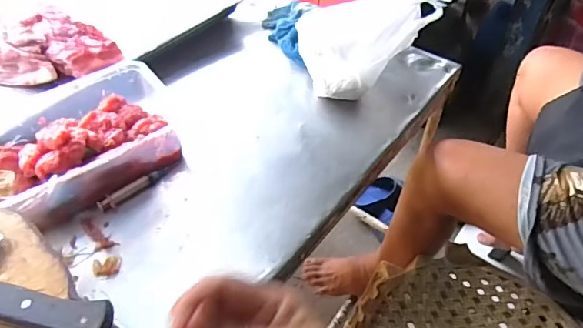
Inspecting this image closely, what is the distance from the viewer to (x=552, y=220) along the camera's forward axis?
0.684 meters

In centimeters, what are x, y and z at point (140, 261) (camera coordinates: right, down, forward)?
(-17.6, 11.3, 60.0)

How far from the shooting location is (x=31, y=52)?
790 millimetres

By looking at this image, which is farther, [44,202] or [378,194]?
[378,194]

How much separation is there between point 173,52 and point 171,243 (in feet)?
1.220

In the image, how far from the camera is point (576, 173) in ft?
2.300

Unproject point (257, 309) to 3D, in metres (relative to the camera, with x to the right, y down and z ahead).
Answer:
(-0.017, 0.075, 0.260)

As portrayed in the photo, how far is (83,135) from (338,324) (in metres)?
0.678

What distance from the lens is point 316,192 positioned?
0.665 m

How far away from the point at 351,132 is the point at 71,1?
56.6 cm

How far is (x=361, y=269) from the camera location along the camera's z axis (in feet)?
3.598

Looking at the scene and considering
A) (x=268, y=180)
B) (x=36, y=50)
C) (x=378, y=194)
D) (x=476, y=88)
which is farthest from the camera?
(x=476, y=88)

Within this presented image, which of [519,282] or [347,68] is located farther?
[519,282]

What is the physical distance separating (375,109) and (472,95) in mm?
1077

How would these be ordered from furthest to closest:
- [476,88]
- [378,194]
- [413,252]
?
1. [476,88]
2. [378,194]
3. [413,252]

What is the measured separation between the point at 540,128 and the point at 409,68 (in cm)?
27.5

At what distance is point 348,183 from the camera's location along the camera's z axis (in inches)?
26.90

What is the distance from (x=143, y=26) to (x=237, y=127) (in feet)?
0.850

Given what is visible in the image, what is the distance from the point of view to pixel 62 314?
420 millimetres

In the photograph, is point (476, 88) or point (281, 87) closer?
point (281, 87)

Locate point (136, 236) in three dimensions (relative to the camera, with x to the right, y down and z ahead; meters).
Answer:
(-0.187, 0.088, 0.621)

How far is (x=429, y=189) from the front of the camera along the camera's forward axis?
2.597ft

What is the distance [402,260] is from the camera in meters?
0.916
